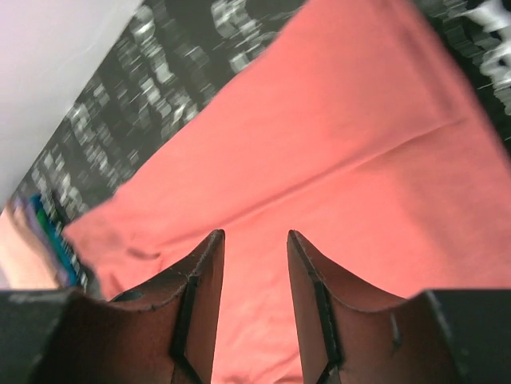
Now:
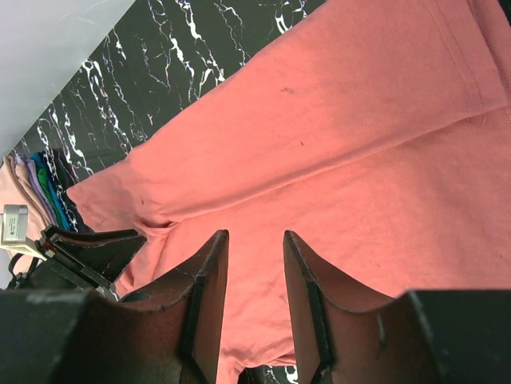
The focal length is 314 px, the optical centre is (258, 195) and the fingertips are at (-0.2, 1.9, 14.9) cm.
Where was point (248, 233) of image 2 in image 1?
[235, 259]
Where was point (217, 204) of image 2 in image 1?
[203, 233]
